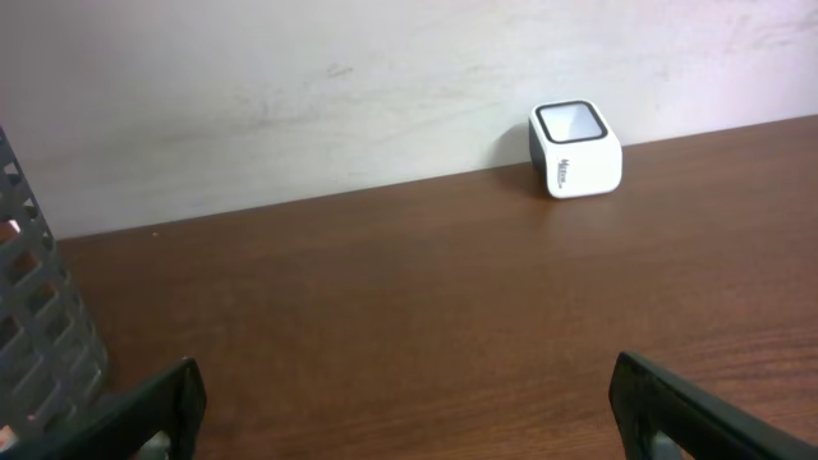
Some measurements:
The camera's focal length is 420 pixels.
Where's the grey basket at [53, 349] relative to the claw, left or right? left
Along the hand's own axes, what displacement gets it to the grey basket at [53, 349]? left 22.2 cm / down 10.7 cm / forward 12.6 cm
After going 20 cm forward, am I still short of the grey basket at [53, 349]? nope
